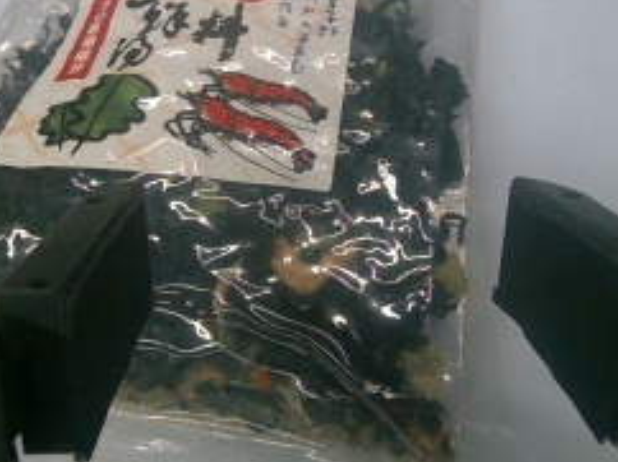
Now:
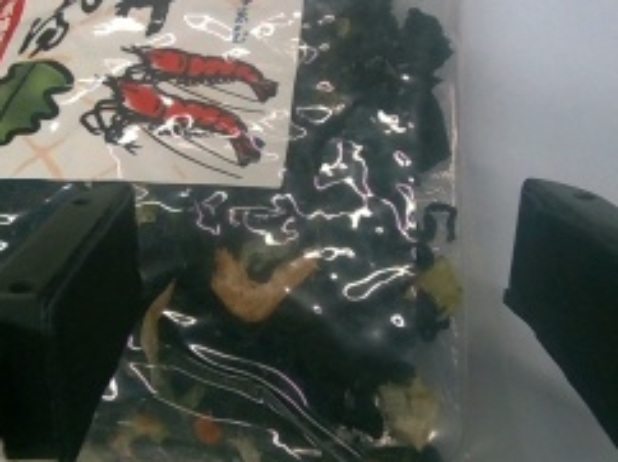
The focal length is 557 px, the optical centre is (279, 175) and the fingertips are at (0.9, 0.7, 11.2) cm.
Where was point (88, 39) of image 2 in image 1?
[169, 60]
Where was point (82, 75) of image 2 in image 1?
[166, 89]
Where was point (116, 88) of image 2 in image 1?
[194, 101]
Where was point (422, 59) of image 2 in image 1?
[444, 99]
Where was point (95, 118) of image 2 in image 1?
[177, 125]
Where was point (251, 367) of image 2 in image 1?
[301, 328]
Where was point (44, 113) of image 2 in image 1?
[133, 118]
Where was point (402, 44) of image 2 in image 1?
[429, 86]
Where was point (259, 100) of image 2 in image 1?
[312, 121]
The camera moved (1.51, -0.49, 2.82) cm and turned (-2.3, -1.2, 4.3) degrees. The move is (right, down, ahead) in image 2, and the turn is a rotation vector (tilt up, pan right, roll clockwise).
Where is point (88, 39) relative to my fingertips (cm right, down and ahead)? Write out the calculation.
Match in image 1: (169, 60)
Lens distortion: small
Corrected for the turn = (169, 60) rotated by (2.3, 1.2, -4.3) degrees = (171, 45)
Disparity in x = 171 - 88 = 83 px
Pixels from centre = 171 - 279 = -108 px
Depth = (focal length * move right - pixels from centre * move ahead) / disparity = (557 * 1.51 - (-108) * 2.82) / 83 = (841.07 - (-304.56)) / 83 = 1145.63 / 83 = 13.8 cm
Right of the camera = (x - centre x) * depth / focal length = (88 - 279) * 13.8 / 557 = -4.7 cm
Down from the camera = (y - centre y) * depth / focal length = (39 - 175) * 13.8 / 557 = -3.4 cm
Offset = (right, down, depth) - fingertips = (-4.7, -3.4, 13.8) - (0.9, 0.7, 11.2) = (-5.6, -4.1, 2.6) cm
If I closed now, would that point be between the fingertips? no
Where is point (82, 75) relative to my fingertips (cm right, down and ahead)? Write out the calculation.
Match in image 1: (166, 89)
Lens distortion: small
Corrected for the turn = (166, 89) rotated by (2.3, 1.2, -4.3) degrees = (170, 75)
Disparity in x = 170 - 82 = 88 px
Pixels from centre = 170 - 279 = -109 px
Depth = (focal length * move right - pixels from centre * move ahead) / disparity = (557 * 1.51 - (-109) * 2.82) / 88 = (841.07 - (-307.38)) / 88 = 1148.45 / 88 = 13.1 cm
Right of the camera = (x - centre x) * depth / focal length = (82 - 279) * 13.1 / 557 = -4.6 cm
Down from the camera = (y - centre y) * depth / focal length = (75 - 175) * 13.1 / 557 = -2.4 cm
Offset = (right, down, depth) - fingertips = (-4.6, -2.4, 13.1) - (0.9, 0.7, 11.2) = (-5.5, -3.1, 1.9) cm
If I closed now, would that point be between the fingertips? no
